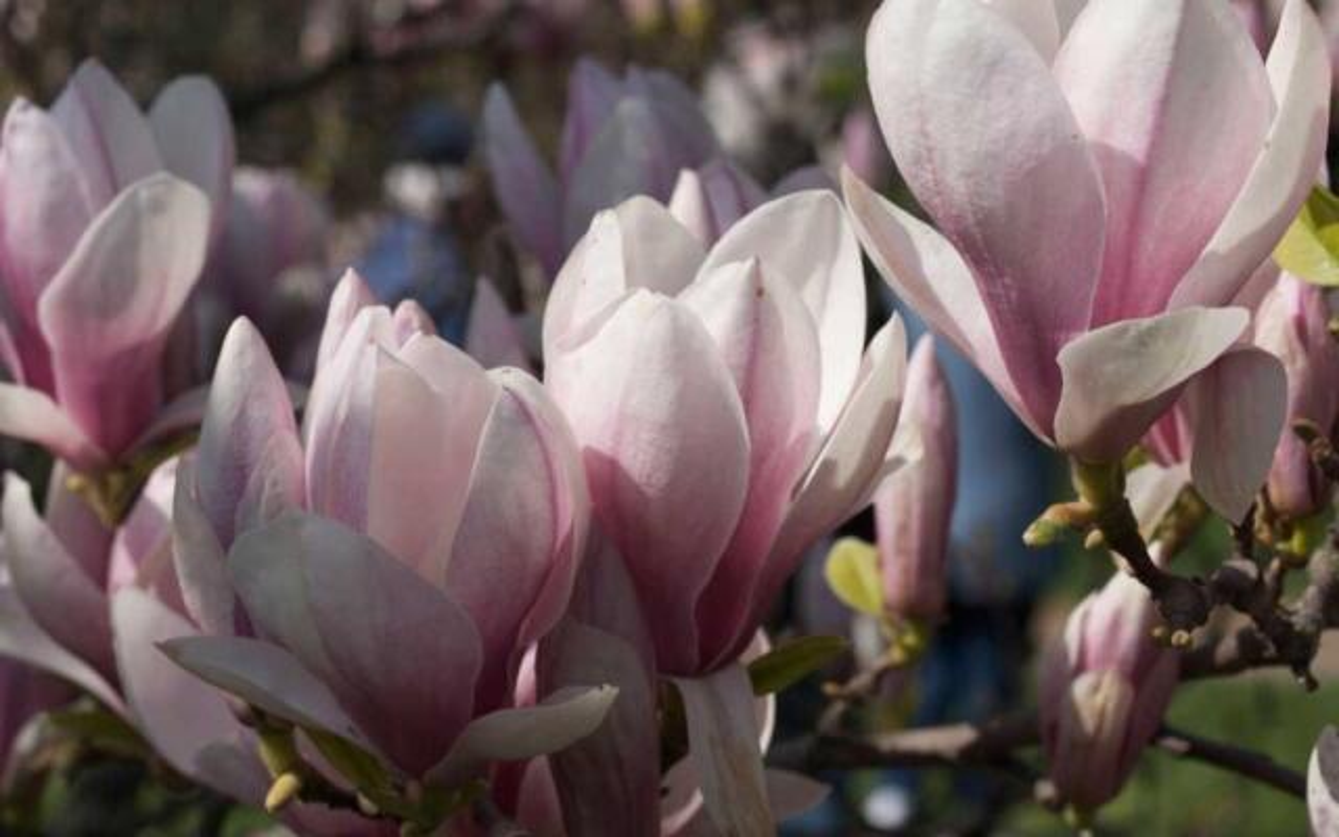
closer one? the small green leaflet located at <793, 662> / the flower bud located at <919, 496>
small green leaflet

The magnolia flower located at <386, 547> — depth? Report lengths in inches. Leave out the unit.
25.2

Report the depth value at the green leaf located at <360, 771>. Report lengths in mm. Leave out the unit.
668

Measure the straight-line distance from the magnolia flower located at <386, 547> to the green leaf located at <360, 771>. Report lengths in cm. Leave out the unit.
5.3

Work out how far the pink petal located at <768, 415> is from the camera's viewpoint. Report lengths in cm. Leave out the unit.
65.5

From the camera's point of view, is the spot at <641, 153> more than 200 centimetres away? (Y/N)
N

